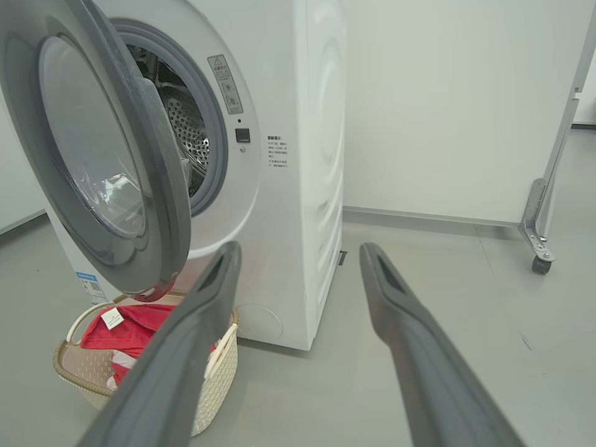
Query: Report the depth difference of the surface at (373, 223) with respect to the surface at (304, 219).
(A) 479 mm
(B) 715 mm
Result: B
Query: From this vantage point, how far off is the surface at (575, 51)?
(A) 788 mm
(B) 399 mm
Result: A
Query: Estimate the camera's range to the surface at (363, 356).
(A) 1327 mm
(B) 153 mm
(C) 314 mm
(D) 646 mm
Result: D
Query: Let me know the depth of the surface at (540, 37).
(A) 1402 mm
(B) 793 mm
Result: B
